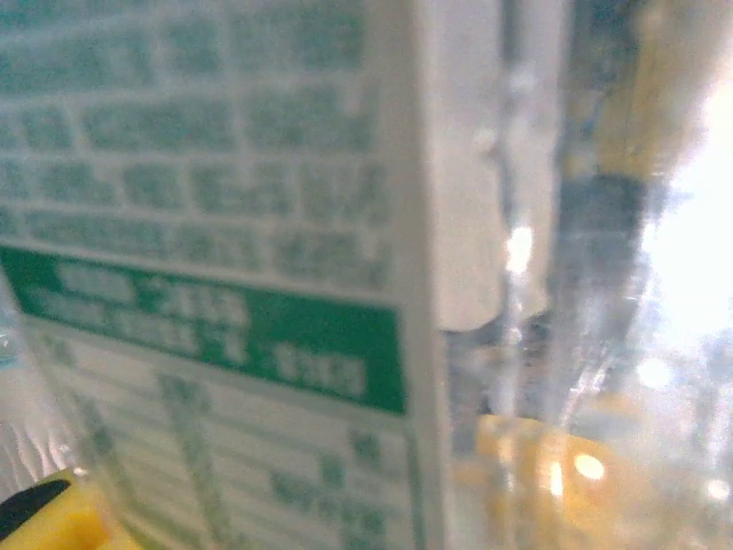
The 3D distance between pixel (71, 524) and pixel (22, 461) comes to 0.387 m.
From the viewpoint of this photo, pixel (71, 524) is 0.056 m away.
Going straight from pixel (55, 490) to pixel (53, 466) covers 0.387 m.
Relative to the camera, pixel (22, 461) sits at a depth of 0.344 m.
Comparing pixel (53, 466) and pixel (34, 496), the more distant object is pixel (53, 466).
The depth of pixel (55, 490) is 0.061 m.
